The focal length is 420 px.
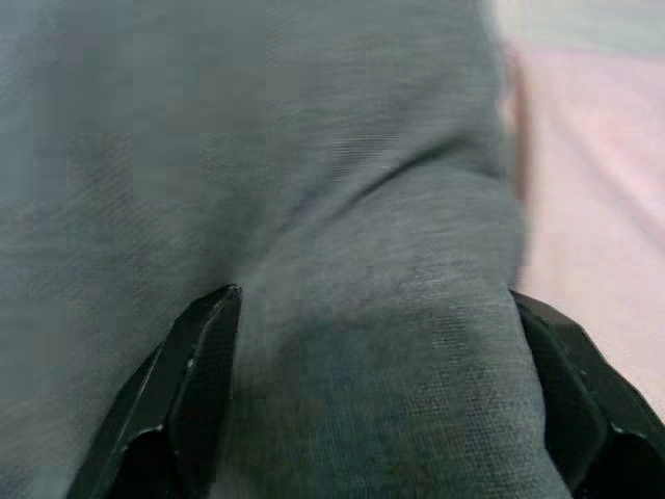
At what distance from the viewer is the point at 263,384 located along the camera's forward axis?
9.1 cm

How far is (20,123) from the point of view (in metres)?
0.08

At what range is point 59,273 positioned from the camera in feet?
0.27

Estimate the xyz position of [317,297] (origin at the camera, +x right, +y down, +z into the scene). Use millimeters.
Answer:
(-3, 11, 91)

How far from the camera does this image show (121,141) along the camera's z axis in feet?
0.28

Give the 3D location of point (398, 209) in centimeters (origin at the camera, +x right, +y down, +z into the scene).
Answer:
(1.5, -0.8, 9.6)

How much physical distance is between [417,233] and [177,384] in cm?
5.5

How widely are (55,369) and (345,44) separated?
0.09 metres

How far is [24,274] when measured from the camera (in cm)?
8.1

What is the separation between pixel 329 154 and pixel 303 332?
4.1cm

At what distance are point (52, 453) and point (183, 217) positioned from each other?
0.167 ft

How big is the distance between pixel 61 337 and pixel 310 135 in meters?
0.07

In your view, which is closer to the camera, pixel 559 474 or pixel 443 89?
pixel 559 474

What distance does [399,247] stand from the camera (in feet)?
0.29

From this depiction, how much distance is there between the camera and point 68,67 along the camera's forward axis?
0.09m

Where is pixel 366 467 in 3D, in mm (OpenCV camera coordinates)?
(6, 38, 73)

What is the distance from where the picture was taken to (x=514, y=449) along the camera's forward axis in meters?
0.07

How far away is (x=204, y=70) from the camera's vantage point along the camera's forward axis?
0.09 m

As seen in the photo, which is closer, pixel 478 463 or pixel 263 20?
pixel 478 463

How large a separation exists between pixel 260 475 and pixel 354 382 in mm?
27

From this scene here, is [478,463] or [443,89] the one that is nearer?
[478,463]
